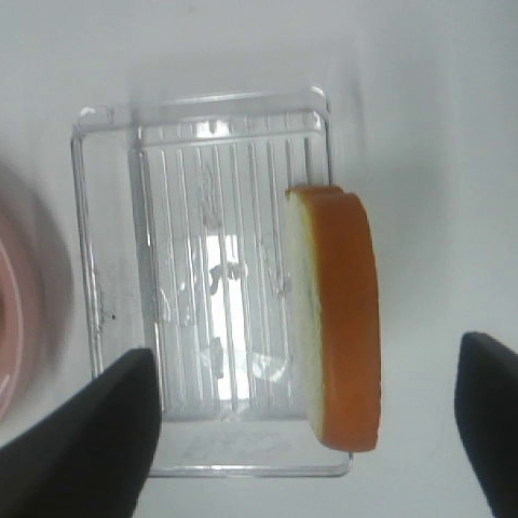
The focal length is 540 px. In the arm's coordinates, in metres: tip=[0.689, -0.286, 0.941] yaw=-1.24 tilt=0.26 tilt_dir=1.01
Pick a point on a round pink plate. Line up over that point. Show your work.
Round pink plate: at (22, 321)
Spot straight below the gripper: (323, 300)
Offset right in the image ≈ -0.176 m
Offset up in the image ≈ -0.046 m
Image right, in the arm's axes = (cos(yaw), sin(yaw)) = (cos(-1.24), sin(-1.24)) = (0.325, -0.946)
Image up, in the arm's axes = (-sin(yaw), cos(yaw)) = (0.946, 0.325)
Move = offset right · image right + offset up · image up = -0.176 · (0.325, -0.946) + (-0.046) · (0.946, 0.325) = (-0.101, 0.152) m
Target = tip + move = (0.689, -0.286) + (-0.101, 0.152) = (0.588, -0.134) m
Length of the move = √((-0.101)² + 0.152²) = 0.182 m
Already lined up (within 0.02 m)? 0.182 ≥ 0.02, so no
